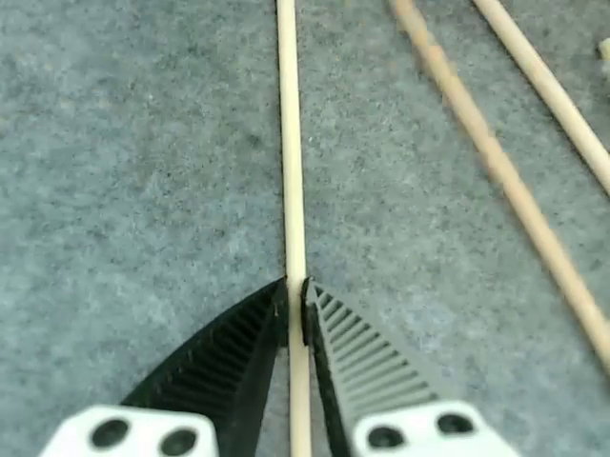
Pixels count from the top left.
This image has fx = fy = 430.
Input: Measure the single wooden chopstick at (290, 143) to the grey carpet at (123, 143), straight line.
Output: 4.9 centimeters
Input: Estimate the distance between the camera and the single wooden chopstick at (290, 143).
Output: 12.8 centimeters
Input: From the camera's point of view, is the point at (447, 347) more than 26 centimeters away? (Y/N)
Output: N
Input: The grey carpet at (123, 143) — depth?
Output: 12.7 centimeters
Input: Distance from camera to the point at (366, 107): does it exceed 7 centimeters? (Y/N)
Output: Y
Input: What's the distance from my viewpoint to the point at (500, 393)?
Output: 12.2 centimeters
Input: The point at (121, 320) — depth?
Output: 12.2 centimeters
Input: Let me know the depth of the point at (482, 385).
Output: 12.2 centimeters
